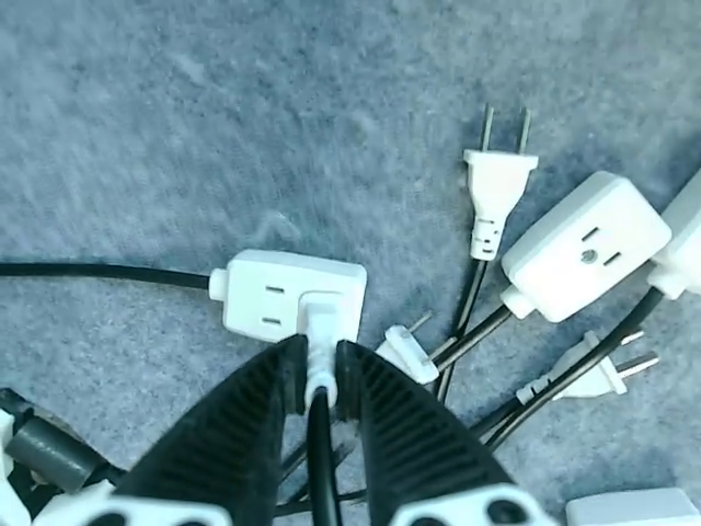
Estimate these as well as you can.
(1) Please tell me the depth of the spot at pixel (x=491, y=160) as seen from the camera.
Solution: 169 millimetres.
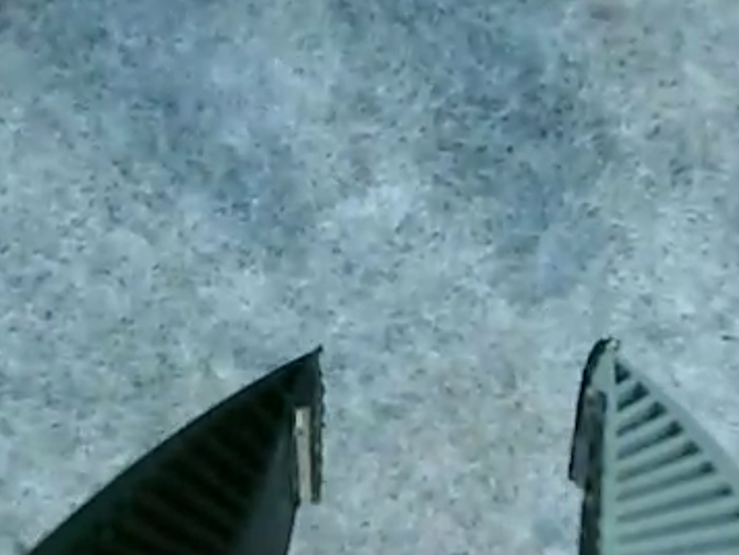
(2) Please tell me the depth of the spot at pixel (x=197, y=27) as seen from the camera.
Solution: 145 millimetres.
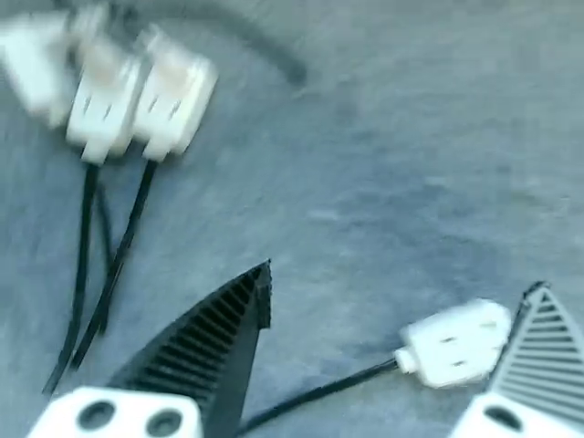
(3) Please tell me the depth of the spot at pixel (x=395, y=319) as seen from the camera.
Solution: 223 millimetres.
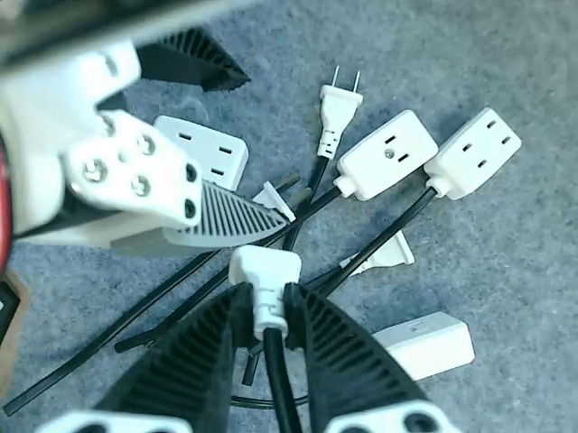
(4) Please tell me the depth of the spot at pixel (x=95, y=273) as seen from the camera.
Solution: 210 millimetres.
